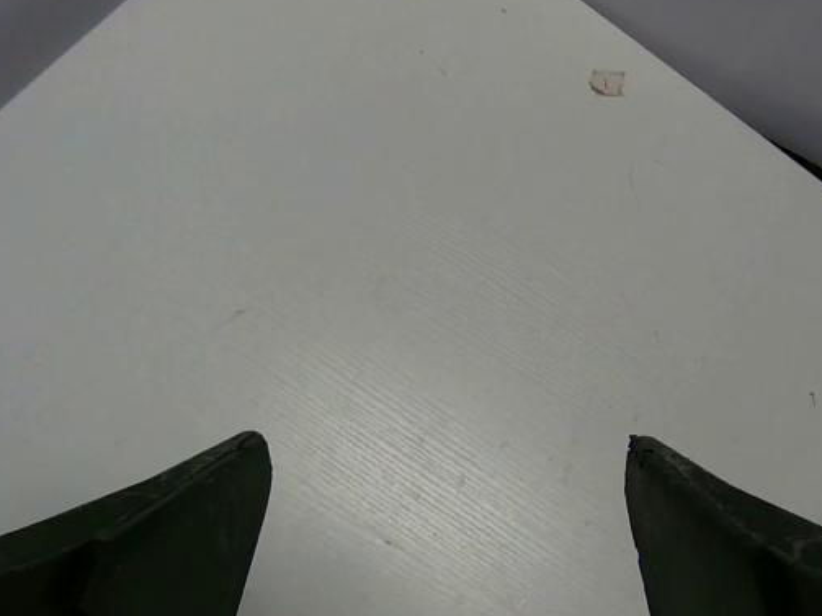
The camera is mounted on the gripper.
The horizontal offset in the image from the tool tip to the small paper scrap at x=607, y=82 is 103 millimetres to the right.
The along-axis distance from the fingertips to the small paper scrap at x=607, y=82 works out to 373 millimetres.
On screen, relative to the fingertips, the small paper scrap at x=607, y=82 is higher.
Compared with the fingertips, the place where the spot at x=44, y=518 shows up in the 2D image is lower.
